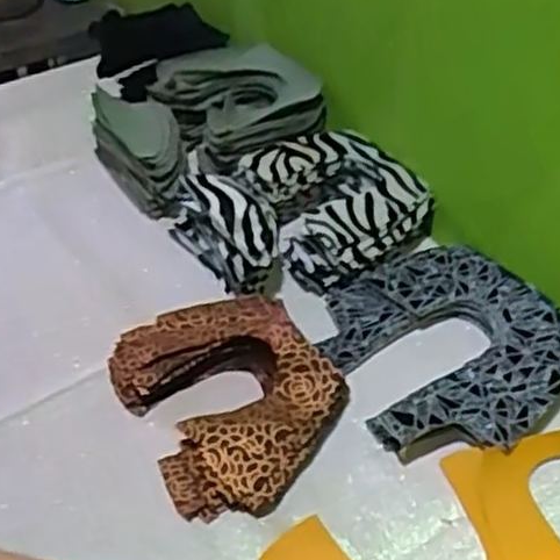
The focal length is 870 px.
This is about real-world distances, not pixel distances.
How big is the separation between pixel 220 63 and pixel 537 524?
565mm

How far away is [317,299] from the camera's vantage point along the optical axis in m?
0.751

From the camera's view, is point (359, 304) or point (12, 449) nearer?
point (12, 449)

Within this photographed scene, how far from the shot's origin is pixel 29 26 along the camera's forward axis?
3.744ft

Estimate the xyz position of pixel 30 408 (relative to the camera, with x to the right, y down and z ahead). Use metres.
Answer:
(-0.189, 0.099, 0.670)

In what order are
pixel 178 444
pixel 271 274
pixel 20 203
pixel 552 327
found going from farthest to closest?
pixel 20 203 → pixel 271 274 → pixel 552 327 → pixel 178 444

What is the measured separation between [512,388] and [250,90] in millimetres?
441

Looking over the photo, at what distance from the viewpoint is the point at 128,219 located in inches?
33.07

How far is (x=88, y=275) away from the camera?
0.786 metres

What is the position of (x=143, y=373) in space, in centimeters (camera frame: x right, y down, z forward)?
(-10.2, 7.1, 66.1)

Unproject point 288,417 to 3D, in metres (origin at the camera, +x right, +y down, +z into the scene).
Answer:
(0.007, 0.100, 0.628)

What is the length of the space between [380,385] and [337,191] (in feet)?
0.748

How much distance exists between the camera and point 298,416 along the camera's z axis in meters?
0.629

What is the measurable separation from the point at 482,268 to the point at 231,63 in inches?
14.02

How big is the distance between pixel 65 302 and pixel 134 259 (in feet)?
0.241

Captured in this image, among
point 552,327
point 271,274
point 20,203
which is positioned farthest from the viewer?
point 20,203

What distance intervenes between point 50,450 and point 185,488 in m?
0.112

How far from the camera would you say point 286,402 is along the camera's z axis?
638mm

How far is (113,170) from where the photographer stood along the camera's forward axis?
2.858ft

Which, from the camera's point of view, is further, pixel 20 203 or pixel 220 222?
pixel 20 203

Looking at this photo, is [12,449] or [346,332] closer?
[12,449]

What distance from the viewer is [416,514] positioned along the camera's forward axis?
0.603m

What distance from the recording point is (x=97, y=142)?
0.884 meters
